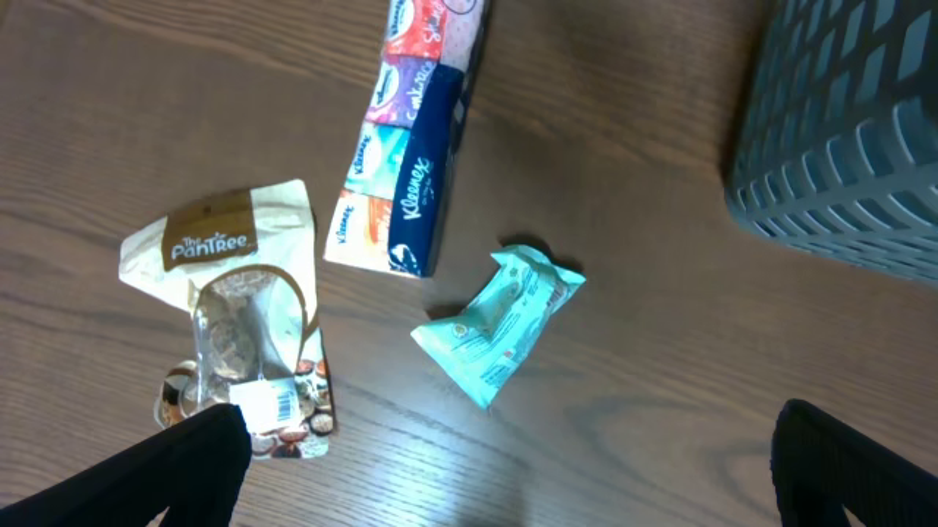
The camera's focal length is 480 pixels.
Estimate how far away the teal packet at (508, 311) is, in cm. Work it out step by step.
Real size ~ 11.7 cm
Edges: (447, 373), (554, 265)
Size in the image = sqrt((554 - 447)**2 + (373 - 265)**2) = 152 px
Depth = focal length * real size / size in the image = 480 * 11.7 / 152 = 36.9 cm
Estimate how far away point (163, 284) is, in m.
0.351
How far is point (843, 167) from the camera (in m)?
0.222
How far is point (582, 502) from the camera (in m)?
0.380
